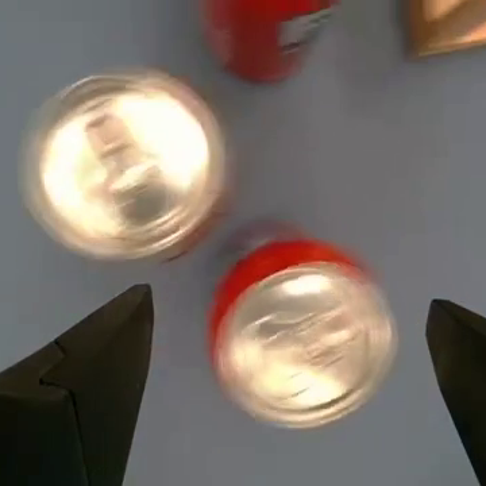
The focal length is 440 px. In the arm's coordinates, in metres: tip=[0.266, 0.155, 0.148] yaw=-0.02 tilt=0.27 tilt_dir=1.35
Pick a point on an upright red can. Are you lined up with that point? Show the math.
Upright red can: at (299, 331)
Spot straight below the gripper: (290, 290)
Error right in the picture ~ 0.002 m
Error up in the picture ~ -0.014 m
Picture right, in the arm's axes = (cos(yaw), sin(yaw)) = (cos(-0.02), sin(-0.02)) = (1.000, -0.020)
Picture up, in the arm's axes = (-sin(yaw), cos(yaw)) = (0.020, 1.000)
Move = error right * picture right + error up * picture up = 0.002 * (1.000, -0.020) + (-0.014) * (0.020, 1.000) = (0.002, -0.014) m
Target = tip + move = (0.266, 0.155) + (0.002, -0.014) = (0.268, 0.141) m
Length of the move = sqrt(0.002**2 + (-0.014)**2) = 0.014 m
Lined up (within 0.02 m)? 0.014 < 0.02, so yes
